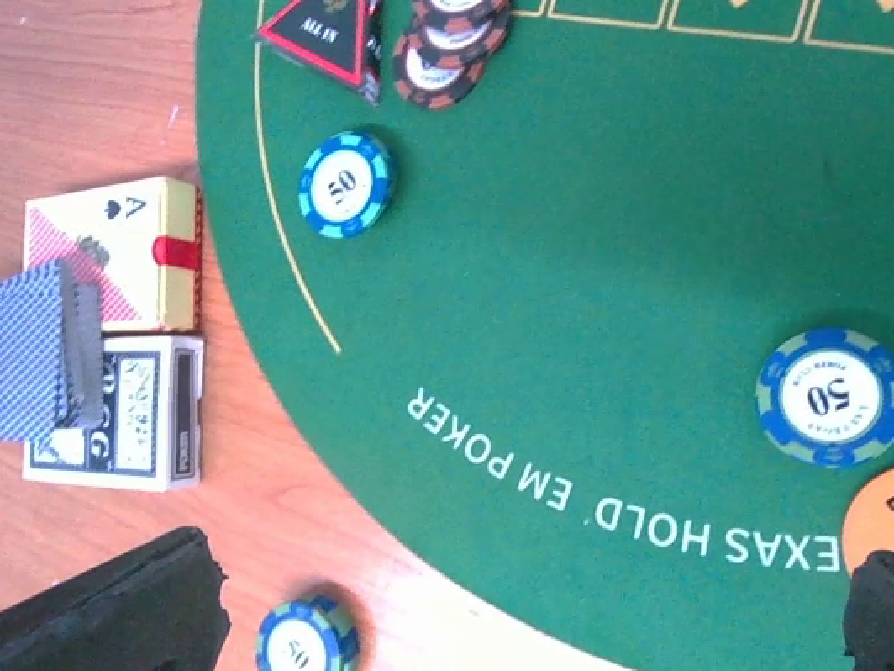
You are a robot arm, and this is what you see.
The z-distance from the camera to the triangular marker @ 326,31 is 0.26 m.
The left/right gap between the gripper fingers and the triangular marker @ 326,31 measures 0.09 m left.
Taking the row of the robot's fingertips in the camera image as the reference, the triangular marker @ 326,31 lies above it.
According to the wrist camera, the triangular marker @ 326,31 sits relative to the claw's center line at 0.07 m up.
